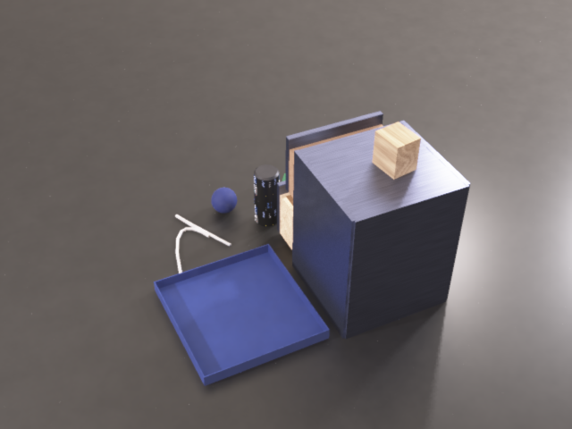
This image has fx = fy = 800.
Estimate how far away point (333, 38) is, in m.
2.384
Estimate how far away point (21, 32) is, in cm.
239.9
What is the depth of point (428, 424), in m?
1.360
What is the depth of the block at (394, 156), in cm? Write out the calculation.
True size ≈ 9.4 cm
Endpoints: (392, 177), (399, 124)
Size in the image = √((399 − 392)² + (177 − 124)²) = 53 px
Depth = focal length × true size / size in the image = 800 × 9.4 / 53 = 141.9 cm
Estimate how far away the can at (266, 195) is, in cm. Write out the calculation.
True size ≈ 13.9 cm
Endpoints: (266, 164), (266, 226)
Size in the image = 226 − 164 = 62 px
Depth = focal length × true size / size in the image = 800 × 13.9 / 62 = 179.4 cm
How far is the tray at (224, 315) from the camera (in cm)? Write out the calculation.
True size ≈ 26.1 cm
Endpoints: (177, 334), (298, 287)
Size in the image = √((298 − 177)² + (334 − 287)²) = 130 px
Depth = focal length × true size / size in the image = 800 × 26.1 / 130 = 160.6 cm
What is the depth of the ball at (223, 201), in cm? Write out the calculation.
True size ≈ 5.4 cm
Endpoints: (223, 188), (223, 213)
Size in the image = 213 − 188 = 25 px
Depth = focal length × true size / size in the image = 800 × 5.4 / 25 = 172.8 cm
